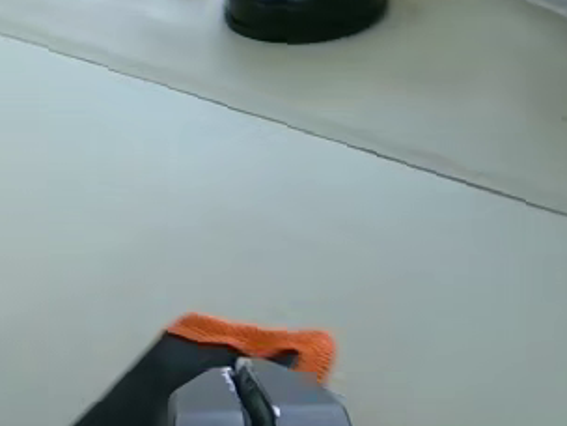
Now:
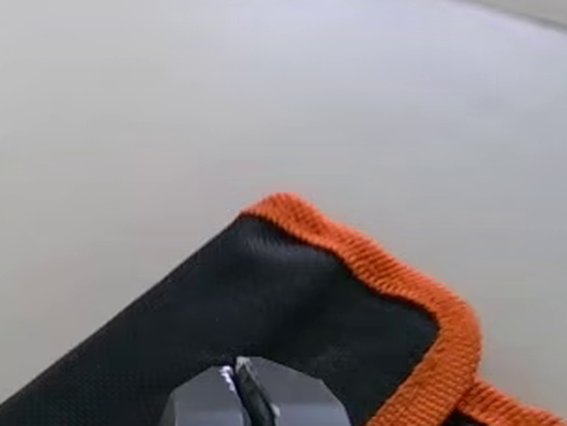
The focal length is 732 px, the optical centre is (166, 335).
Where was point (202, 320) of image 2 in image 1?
[109, 401]
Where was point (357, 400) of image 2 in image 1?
out of view
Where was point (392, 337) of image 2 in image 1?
hidden
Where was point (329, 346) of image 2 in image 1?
hidden
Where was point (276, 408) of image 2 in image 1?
on the gripper
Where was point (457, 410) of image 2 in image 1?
out of view
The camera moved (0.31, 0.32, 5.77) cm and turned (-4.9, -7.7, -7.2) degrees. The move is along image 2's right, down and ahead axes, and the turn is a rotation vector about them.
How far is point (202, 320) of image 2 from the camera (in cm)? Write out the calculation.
Match in image 1: (109, 401)
Lens distortion: small
Corrected for the turn = (109, 401) rotated by (4.9, 7.7, 7.2) degrees = (204, 337)
Disparity in y = 337 - 320 = 17 px
Pixels from centre = 337 - 335 = 2 px
Depth = (focal length · move down - pixels from centre · move ahead) / disparity = (732 · 0.32 - 2 · 5.77) / 17 = (234.24 - 11.54) / 17 = 222.7 / 17 = 13.1 cm
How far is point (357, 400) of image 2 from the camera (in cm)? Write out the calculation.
Match in image 1: out of view, so can't triangulate
Depth ≈ 11.2 cm
